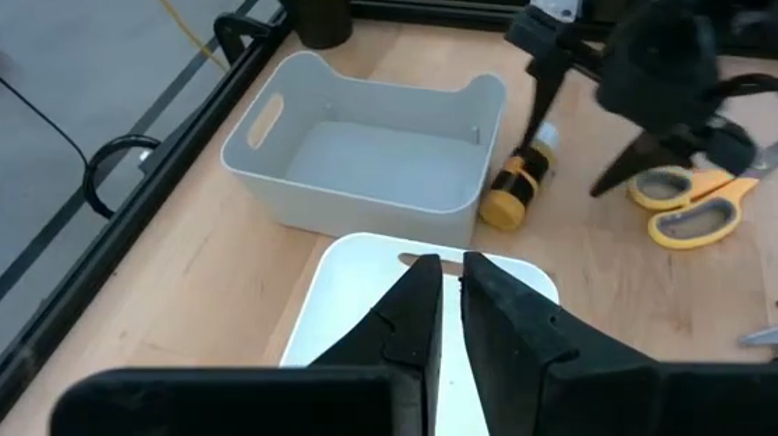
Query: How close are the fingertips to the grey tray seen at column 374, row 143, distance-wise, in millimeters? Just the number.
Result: 328
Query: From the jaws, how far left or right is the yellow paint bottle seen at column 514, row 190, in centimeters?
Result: 7.2 to the right
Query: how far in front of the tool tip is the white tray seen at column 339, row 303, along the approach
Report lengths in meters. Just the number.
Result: 0.158
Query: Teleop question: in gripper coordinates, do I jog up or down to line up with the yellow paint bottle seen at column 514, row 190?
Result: down
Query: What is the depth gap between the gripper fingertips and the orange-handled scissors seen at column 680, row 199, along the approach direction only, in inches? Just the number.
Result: 9.3
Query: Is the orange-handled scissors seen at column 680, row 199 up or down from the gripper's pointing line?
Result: down
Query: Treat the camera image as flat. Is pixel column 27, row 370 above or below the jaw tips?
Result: below
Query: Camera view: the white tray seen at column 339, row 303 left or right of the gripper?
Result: left
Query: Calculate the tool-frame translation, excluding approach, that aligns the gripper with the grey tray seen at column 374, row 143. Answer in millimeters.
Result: 41 to the left and 50 down
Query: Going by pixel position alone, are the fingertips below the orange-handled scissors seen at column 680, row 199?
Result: yes
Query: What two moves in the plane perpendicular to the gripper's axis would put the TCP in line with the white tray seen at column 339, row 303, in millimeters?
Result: 54 to the left and 117 down
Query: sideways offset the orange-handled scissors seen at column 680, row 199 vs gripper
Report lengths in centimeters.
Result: 20.7 to the right
